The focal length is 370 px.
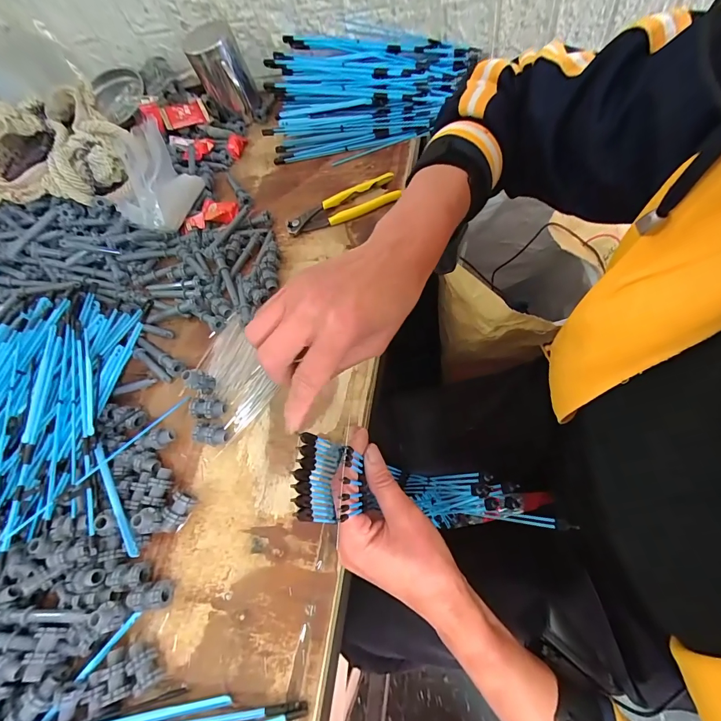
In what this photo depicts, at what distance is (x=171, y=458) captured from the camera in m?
0.43

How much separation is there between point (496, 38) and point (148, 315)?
66.3 centimetres

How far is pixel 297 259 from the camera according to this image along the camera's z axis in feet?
1.67

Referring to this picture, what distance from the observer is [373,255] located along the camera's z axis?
9.99 inches

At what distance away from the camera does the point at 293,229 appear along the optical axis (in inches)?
20.37

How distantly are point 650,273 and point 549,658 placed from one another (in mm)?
284

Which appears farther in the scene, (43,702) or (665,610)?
(43,702)

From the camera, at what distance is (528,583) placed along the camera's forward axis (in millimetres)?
378

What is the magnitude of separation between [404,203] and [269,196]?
35.8cm

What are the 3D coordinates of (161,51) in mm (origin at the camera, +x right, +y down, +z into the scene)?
(-358, -559, 680)

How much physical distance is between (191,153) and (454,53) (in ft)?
1.46

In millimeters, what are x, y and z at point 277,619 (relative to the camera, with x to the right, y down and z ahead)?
(-75, 235, 335)

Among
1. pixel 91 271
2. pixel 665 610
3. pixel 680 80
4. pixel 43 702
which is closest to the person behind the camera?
pixel 680 80

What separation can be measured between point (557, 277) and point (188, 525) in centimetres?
108.9

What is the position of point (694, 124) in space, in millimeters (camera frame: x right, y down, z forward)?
(181, -128, 191)

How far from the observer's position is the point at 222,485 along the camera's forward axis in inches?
15.81

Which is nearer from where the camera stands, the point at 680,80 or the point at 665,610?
the point at 680,80

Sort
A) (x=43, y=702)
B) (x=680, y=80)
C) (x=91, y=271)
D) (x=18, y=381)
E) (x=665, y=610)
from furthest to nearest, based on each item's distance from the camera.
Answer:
(x=91, y=271) > (x=18, y=381) > (x=43, y=702) > (x=665, y=610) > (x=680, y=80)

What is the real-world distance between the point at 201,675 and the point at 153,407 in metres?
0.29

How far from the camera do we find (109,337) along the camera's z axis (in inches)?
19.15

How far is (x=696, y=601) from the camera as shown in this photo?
0.20 metres

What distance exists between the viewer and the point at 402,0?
1.805 ft

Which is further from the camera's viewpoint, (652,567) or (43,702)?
(43,702)
